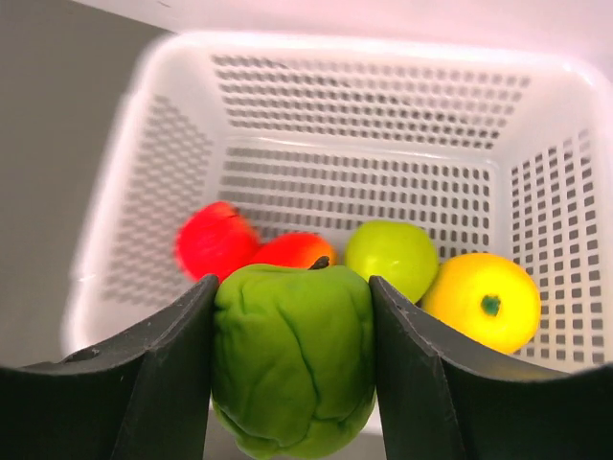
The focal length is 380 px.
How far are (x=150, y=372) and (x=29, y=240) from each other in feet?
1.27

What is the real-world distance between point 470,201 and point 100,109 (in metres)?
0.40

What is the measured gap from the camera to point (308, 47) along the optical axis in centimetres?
28.4

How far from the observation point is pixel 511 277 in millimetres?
256

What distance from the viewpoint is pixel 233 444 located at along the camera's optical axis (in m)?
0.30

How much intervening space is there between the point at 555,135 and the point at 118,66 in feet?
1.45

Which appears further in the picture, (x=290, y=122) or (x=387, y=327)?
(x=290, y=122)

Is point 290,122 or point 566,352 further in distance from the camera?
point 290,122

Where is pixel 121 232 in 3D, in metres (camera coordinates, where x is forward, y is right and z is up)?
(0.269, -0.134, 0.001)

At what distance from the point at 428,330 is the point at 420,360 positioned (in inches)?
0.51

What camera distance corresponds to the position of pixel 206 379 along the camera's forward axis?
111 mm

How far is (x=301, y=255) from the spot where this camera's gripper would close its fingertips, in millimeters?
124

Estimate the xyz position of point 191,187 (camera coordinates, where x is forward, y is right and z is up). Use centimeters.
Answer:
(33.8, -10.4, 4.1)

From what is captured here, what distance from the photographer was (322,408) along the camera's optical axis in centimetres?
11.1

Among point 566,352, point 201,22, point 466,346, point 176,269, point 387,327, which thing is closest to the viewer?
point 466,346

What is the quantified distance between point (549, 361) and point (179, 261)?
28.3 centimetres

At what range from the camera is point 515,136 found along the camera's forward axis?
0.32 m

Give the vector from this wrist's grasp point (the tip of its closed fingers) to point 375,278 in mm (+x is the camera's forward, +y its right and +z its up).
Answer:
(-8, 30, 3)

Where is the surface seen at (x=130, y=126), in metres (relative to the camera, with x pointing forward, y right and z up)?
(0.278, -0.131, 0.079)

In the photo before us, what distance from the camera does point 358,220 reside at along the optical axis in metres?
0.35

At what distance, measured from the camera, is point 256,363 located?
108mm

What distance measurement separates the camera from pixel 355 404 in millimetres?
115

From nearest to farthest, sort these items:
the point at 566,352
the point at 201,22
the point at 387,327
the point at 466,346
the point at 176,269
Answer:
the point at 466,346
the point at 387,327
the point at 566,352
the point at 176,269
the point at 201,22

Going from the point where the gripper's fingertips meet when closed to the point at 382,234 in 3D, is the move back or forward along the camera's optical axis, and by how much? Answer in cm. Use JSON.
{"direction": "forward", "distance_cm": 12.8}

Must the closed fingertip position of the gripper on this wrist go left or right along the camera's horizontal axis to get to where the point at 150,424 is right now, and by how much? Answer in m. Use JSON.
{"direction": "left", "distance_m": 0.026}

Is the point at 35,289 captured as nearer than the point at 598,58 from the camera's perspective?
No

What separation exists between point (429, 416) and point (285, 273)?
0.06 m
